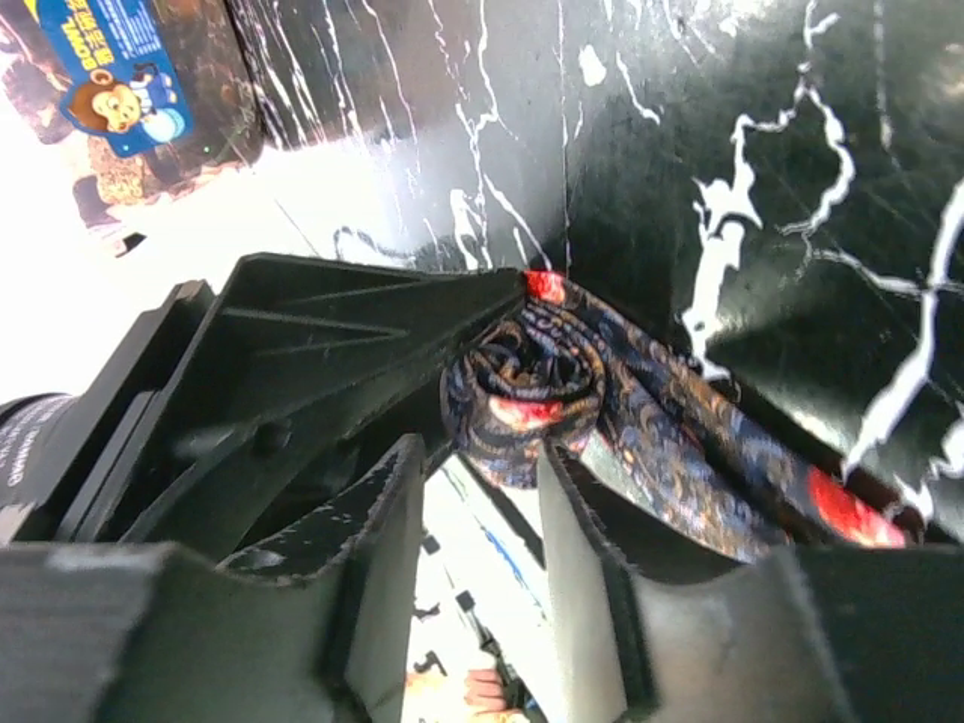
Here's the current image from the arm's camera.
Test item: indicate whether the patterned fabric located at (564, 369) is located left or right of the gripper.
From what I can see, right.

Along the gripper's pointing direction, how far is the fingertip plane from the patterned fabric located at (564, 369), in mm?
18 mm along the approach axis.

